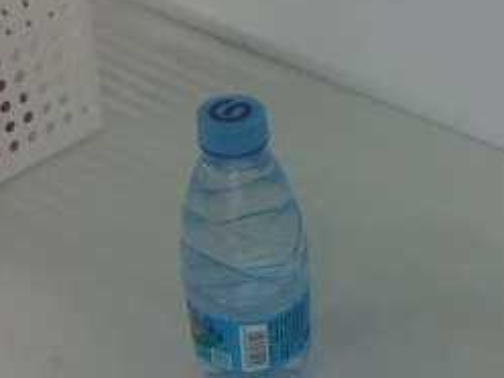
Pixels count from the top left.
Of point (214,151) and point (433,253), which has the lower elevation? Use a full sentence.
The one that's lower is point (433,253).
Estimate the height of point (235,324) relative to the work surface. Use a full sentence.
Point (235,324) is 6.9 cm above the work surface.
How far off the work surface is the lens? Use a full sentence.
The lens's height over the work surface is 39.2 cm.
